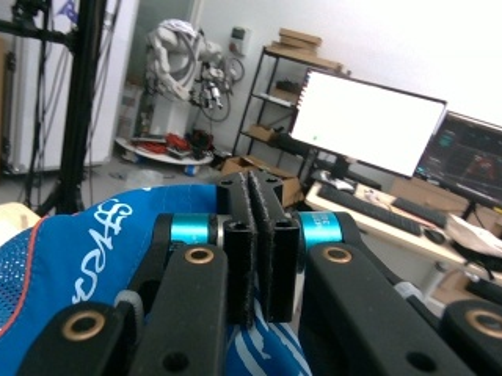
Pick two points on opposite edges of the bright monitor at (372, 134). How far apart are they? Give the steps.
Real size ≈ 59.4 cm
Endpoints: (296, 116), (424, 147)
Size in the image = sqrt((424 - 296)^2 + (147 - 116)^2) = 132 px
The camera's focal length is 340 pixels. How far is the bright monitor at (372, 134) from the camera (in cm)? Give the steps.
Depth = focal length * real size / size in the image = 340 * 59.4 / 132 = 153.0 cm
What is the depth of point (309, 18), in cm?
305.0
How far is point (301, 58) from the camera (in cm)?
293.2
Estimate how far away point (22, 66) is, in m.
1.848
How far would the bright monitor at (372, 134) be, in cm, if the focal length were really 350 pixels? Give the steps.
Depth = focal length * real size / size in the image = 350 * 59.4 / 132 = 157.5 cm
